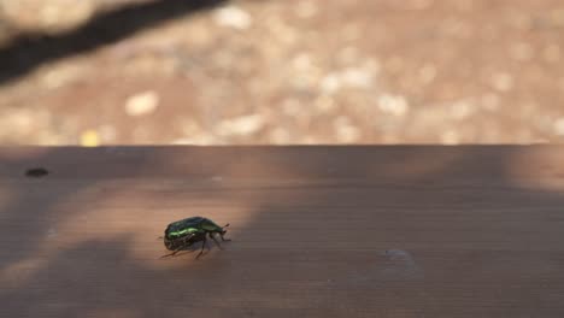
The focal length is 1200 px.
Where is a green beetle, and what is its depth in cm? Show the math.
Position in the image: (192, 234)
Endpoints: (164, 240), (228, 225)
Size in pixels = sqrt((228 - 164)^2 + (240 - 225)^2) = 66 px
True size: about 1.8 cm
Distance from the camera = focal length * true size / size in pixels = 1200 * 1.8 / 66 = 32.7 cm
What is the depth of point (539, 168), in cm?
36.5
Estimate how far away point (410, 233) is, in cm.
33.4
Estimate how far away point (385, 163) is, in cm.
36.4
